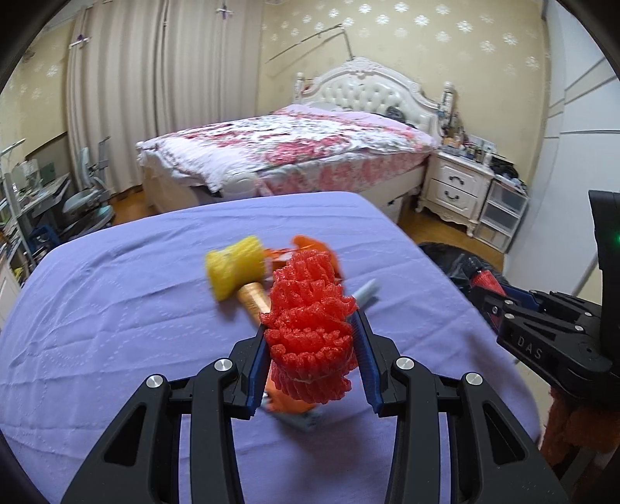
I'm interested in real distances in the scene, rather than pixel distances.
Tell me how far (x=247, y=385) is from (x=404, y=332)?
18.4 centimetres

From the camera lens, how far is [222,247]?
0.310 meters

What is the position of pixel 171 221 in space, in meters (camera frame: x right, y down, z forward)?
(-0.251, -0.070, 0.364)

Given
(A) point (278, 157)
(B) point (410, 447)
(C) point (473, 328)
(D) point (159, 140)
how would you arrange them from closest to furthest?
(B) point (410, 447)
(C) point (473, 328)
(A) point (278, 157)
(D) point (159, 140)

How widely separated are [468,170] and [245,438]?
1.920 m

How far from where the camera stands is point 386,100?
183.8 centimetres

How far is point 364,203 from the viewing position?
0.437 meters

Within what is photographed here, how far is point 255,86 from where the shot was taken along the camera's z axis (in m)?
2.535

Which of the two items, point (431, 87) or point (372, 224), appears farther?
point (431, 87)

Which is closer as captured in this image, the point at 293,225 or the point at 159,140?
the point at 293,225

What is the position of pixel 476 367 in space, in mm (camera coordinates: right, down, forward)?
(159, 104, 174)

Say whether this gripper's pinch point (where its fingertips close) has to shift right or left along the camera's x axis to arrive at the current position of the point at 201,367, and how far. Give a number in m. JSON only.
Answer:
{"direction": "left", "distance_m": 0.096}

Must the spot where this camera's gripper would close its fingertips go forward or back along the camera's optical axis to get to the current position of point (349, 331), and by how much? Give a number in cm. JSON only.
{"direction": "back", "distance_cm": 2.8}

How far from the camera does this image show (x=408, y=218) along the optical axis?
1.755 metres

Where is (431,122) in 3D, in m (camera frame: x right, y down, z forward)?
(1.070, -1.245, 1.689)

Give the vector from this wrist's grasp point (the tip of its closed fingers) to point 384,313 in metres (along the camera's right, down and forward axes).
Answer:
(0.073, 0.019, 0.102)

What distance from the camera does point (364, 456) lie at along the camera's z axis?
4.91 inches

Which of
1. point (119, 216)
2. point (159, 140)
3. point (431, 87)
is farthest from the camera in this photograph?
point (119, 216)

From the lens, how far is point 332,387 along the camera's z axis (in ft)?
0.339

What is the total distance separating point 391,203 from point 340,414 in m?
1.463

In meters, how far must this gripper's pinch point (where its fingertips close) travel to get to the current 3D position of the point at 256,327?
0.103

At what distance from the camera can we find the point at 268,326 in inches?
4.11

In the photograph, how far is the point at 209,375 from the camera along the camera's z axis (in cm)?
6.9

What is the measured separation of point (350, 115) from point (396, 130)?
576 millimetres

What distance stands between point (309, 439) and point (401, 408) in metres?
0.114

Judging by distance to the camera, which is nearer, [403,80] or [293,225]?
[293,225]

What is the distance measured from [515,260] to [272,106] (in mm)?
3406
